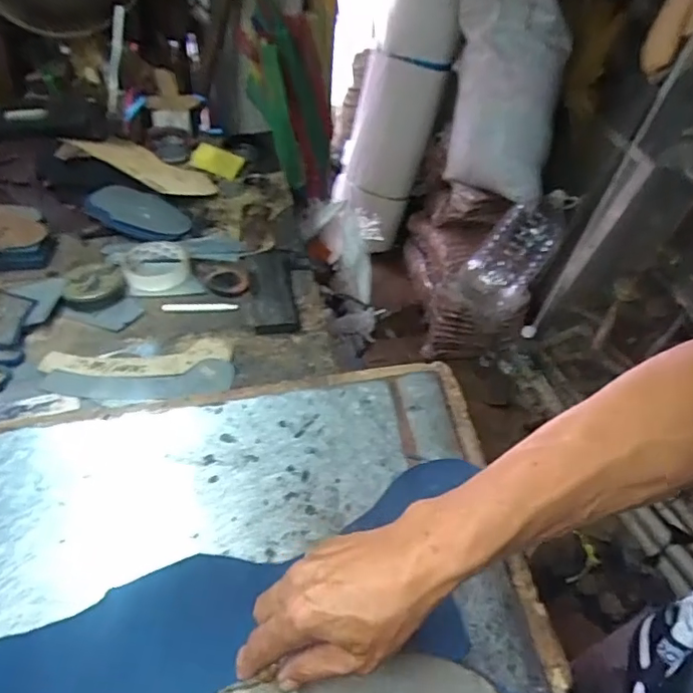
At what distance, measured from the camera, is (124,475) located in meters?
0.512

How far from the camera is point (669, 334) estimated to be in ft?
5.164

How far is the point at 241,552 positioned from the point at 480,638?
196 mm

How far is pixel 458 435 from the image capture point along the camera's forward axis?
0.537 m

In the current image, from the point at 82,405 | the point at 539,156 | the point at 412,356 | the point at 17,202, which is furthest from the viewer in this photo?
the point at 412,356

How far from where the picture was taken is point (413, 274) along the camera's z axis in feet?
7.509

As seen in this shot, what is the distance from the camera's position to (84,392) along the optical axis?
0.606 metres

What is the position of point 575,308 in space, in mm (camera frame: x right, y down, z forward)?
(751, -123, 1838)

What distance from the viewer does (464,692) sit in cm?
38.5

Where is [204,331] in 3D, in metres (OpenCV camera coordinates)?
(-0.173, -0.018, 0.683)

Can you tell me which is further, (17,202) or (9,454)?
(17,202)

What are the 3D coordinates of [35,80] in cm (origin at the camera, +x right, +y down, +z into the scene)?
(-60.7, -51.8, 109.6)

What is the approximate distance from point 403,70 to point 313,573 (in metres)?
2.381

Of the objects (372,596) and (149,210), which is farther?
(149,210)

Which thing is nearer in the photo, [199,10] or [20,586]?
[20,586]

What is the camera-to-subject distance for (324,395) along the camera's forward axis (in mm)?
568

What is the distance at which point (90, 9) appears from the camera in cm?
107.8

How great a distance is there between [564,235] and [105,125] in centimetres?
137.0

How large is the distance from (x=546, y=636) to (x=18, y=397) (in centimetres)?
55.2

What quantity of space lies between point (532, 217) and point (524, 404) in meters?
0.572

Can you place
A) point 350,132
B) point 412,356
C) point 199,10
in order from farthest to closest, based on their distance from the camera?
1. point 350,132
2. point 412,356
3. point 199,10

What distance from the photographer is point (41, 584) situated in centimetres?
44.0

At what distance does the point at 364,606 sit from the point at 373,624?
1.1 centimetres
